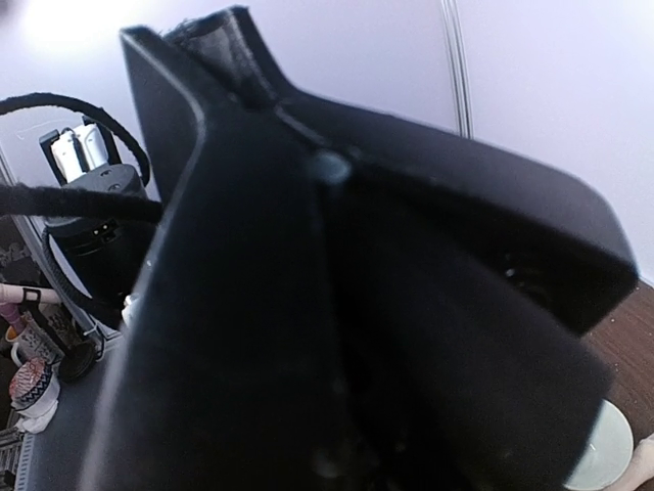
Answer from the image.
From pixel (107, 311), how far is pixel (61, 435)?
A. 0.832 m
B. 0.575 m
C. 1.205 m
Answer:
B
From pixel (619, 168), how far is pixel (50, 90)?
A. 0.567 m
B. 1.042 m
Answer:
B
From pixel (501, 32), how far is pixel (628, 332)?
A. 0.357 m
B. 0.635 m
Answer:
B
